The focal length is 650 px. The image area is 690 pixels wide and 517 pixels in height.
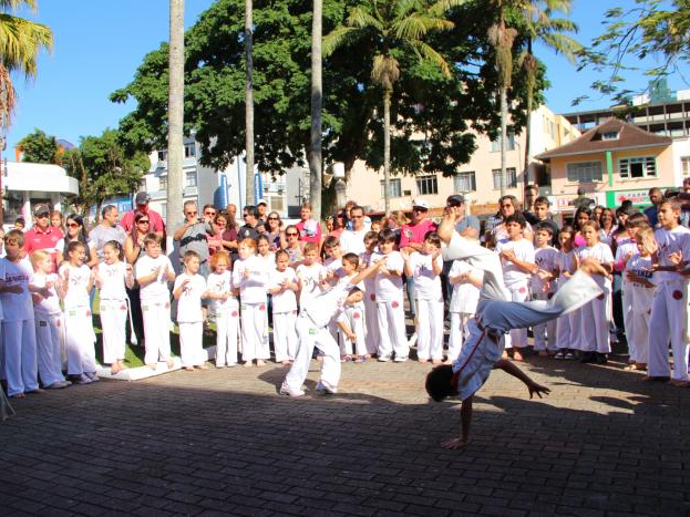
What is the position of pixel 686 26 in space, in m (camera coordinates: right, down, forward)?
(4.76, -3.25, 9.07)

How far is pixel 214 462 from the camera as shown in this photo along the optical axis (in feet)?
17.7

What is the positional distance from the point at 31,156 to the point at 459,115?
3738cm

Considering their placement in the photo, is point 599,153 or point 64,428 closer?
point 64,428

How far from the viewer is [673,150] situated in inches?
1899

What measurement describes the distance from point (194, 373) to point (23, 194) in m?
26.3

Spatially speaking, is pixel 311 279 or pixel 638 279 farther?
pixel 311 279

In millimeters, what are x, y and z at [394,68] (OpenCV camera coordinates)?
(1876, -7180, 24418)

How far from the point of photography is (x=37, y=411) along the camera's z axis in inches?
290

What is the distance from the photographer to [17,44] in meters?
12.4

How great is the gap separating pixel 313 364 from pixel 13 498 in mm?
5520

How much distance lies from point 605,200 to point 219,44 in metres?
33.8

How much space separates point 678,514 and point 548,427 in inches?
77.1

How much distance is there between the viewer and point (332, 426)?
6.34 metres

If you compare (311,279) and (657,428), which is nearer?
(657,428)

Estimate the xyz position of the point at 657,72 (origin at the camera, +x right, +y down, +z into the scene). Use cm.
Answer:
(472, -281, 981)

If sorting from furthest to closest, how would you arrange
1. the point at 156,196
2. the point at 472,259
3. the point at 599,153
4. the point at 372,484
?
the point at 156,196 > the point at 599,153 > the point at 472,259 > the point at 372,484

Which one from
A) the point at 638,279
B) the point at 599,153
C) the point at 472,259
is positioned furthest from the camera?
the point at 599,153

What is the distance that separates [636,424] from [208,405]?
4.47m

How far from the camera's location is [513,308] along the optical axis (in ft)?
18.2

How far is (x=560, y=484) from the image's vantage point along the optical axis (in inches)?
182

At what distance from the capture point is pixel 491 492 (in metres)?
4.53

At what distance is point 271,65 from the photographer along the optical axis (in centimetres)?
2495
